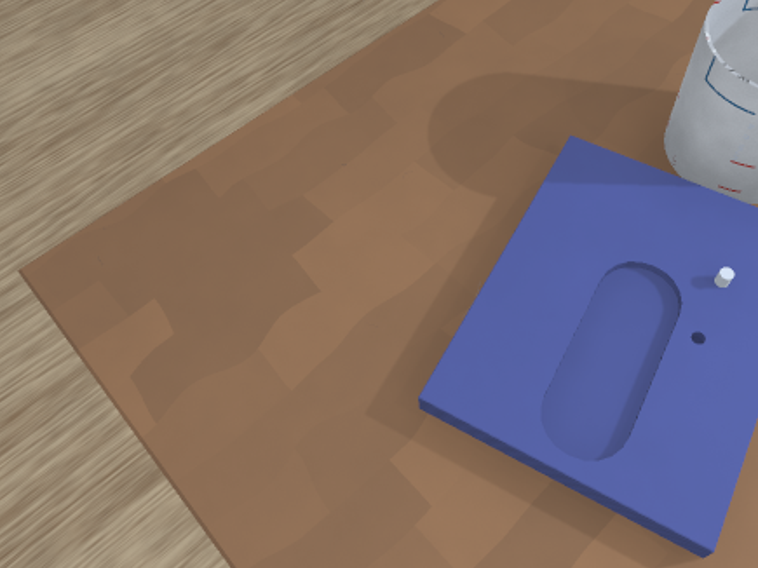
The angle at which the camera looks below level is 61°.
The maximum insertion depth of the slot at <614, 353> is 0.006m.
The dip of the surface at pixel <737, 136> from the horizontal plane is 89°.
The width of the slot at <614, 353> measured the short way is 0.042m.
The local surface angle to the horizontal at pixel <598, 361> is 0°.
